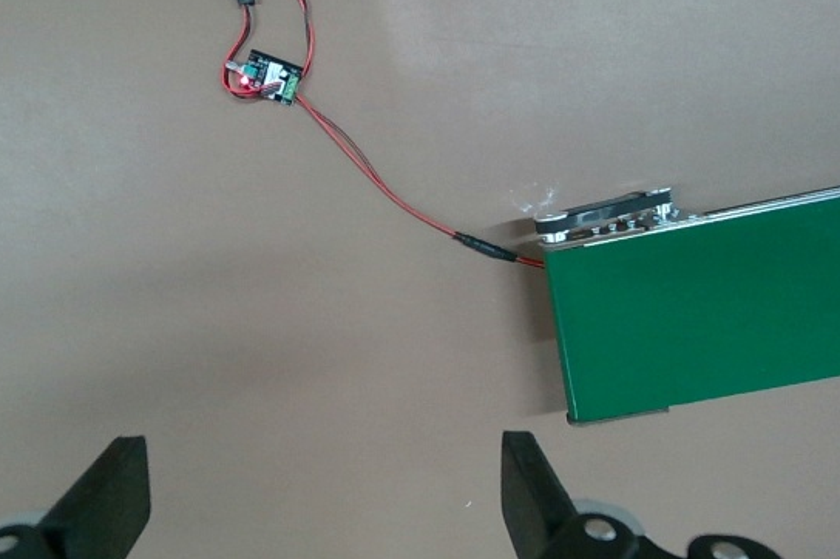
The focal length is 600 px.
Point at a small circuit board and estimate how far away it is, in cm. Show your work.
Location: (270, 74)
Opposite edges: (243, 68), (297, 87)
Apparent span = sqrt((297 - 243)**2 + (87 - 68)**2) = 57 px
Physical span ~ 5.0 cm
Distance = focal length * physical span / apparent span = 600 * 5.0 / 57 = 52.6 cm
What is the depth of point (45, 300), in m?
0.57
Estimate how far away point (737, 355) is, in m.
0.48
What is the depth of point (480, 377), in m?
0.57
